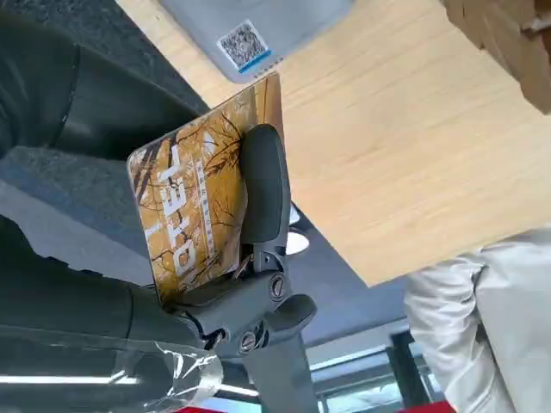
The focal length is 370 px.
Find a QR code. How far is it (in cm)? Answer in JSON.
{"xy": [242, 45], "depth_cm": 20.7}
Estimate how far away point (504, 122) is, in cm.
33.3
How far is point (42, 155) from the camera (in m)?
1.167
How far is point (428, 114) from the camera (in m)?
0.312
